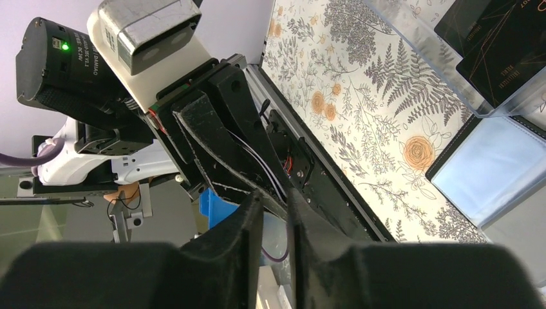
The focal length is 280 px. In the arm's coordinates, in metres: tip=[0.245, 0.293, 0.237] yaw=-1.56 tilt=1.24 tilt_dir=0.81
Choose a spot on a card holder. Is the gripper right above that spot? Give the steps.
Card holder: at (488, 167)
Spot straight below the gripper: (504, 160)
Offset right in the image ≈ -0.012 m
Offset up in the image ≈ -0.009 m
Image right, in the arm's axes = (cos(yaw), sin(yaw)) = (cos(-1.56), sin(-1.56)) = (0.011, -1.000)
Image up, in the arm's axes = (-sin(yaw), cos(yaw)) = (1.000, 0.011)
Move = offset right * image right + offset up * image up = -0.012 * (0.011, -1.000) + (-0.009) * (1.000, 0.011) = (-0.009, 0.012) m
Target = tip + move = (0.245, 0.293) + (-0.009, 0.012) = (0.236, 0.305) m
Distance to move = sqrt((-0.009)^2 + 0.012^2) = 0.015 m
Lined up (within 0.02 m)? 0.015 < 0.02, so yes
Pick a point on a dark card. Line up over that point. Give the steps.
Dark card: at (503, 62)
Spot straight below the gripper: (504, 160)
Offset right in the image ≈ 0.008 m
Offset up in the image ≈ 0.079 m
Image right, in the arm's axes = (cos(yaw), sin(yaw)) = (cos(-1.56), sin(-1.56)) = (0.011, -1.000)
Image up, in the arm's axes = (-sin(yaw), cos(yaw)) = (1.000, 0.011)
Move = offset right * image right + offset up * image up = 0.008 * (0.011, -1.000) + 0.079 * (1.000, 0.011) = (0.079, -0.007) m
Target = tip + move = (0.245, 0.293) + (0.079, -0.007) = (0.324, 0.286) m
Distance to move = sqrt(0.079^2 + (-0.007)^2) = 0.079 m
Lined up already (within 0.02 m)? 0.079 >= 0.02, so no
